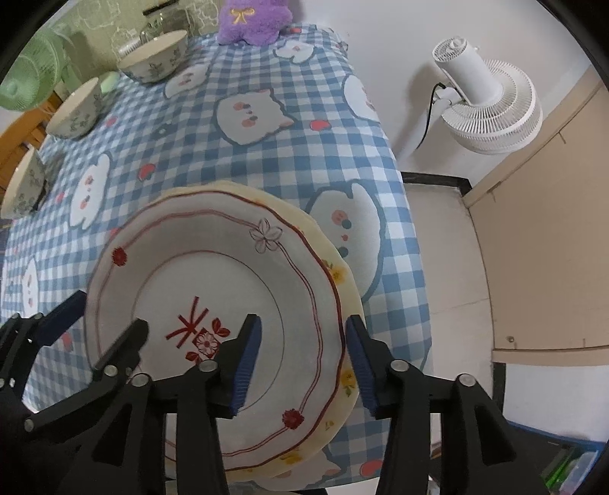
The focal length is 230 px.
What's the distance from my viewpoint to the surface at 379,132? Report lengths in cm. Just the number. 21.7
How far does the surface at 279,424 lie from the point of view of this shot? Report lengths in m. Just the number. 0.109
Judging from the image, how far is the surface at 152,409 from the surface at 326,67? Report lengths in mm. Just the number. 381
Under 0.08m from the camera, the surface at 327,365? No.
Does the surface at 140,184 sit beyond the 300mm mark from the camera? No.
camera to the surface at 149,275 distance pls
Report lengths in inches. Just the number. 5.5
